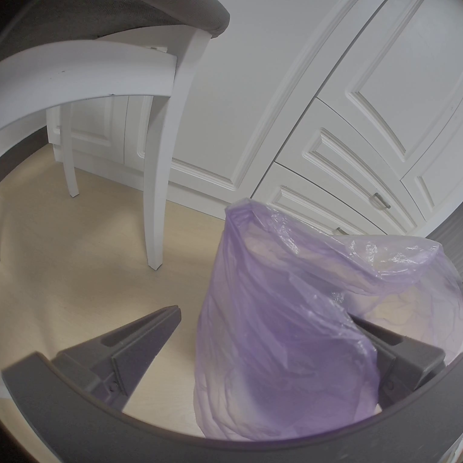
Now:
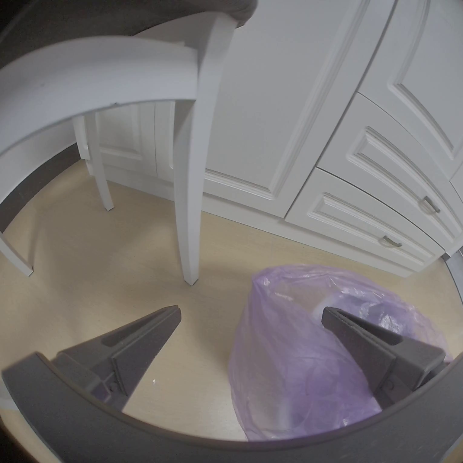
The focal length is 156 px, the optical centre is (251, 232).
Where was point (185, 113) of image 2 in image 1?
[160, 107]
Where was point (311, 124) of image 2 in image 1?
[271, 123]
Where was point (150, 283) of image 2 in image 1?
[115, 269]
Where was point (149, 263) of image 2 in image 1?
[114, 249]
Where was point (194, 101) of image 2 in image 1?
[168, 97]
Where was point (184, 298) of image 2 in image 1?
[148, 282]
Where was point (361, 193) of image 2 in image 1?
[315, 187]
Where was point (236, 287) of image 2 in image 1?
[198, 271]
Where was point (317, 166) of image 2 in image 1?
[275, 161]
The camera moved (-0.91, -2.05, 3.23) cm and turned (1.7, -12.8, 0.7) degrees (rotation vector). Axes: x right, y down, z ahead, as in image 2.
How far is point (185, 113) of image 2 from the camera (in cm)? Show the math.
Same point in image 1: (160, 107)
Lens distortion: too large to triangulate
Depth by eye ≈ 10.0 cm
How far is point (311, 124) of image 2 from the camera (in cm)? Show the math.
Same point in image 1: (271, 123)
Lens distortion: too large to triangulate
Depth by eye ≈ 26.6 cm
